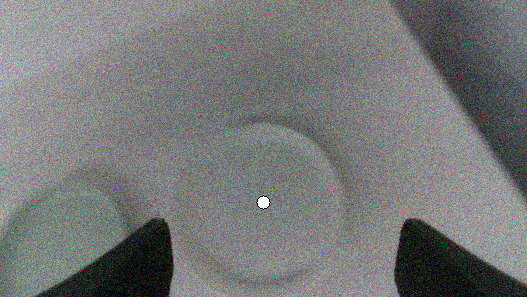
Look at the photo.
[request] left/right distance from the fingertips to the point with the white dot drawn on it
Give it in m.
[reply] Left by 0.006 metres
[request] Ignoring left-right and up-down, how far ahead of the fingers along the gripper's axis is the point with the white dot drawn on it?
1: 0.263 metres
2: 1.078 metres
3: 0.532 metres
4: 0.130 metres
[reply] 1: 0.263 metres
